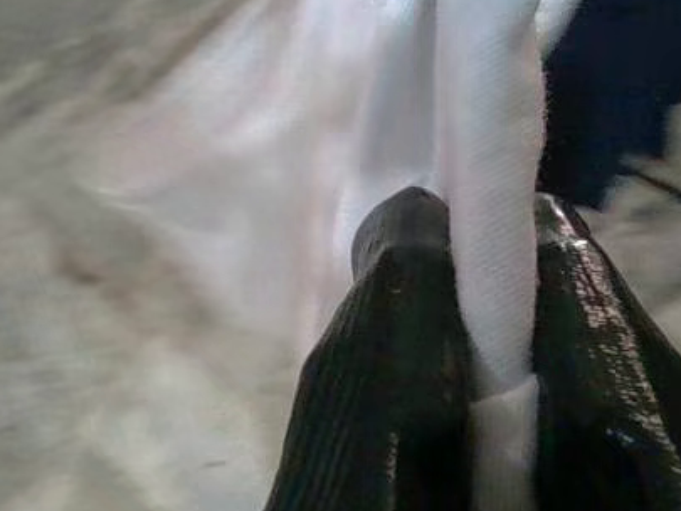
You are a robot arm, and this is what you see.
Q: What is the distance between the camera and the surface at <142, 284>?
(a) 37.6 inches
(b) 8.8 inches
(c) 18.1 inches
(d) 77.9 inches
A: a
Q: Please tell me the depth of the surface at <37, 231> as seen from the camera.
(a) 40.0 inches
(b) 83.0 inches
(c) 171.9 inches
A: a
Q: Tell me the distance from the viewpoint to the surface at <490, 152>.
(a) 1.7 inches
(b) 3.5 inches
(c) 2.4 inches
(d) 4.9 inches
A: c
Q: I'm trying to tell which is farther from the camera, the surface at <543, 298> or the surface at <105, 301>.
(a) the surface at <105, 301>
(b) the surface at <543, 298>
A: a
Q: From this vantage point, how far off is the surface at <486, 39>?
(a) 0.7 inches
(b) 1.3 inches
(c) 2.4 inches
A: c
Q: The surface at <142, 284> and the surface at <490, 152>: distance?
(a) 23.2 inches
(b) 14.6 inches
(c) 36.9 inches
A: c
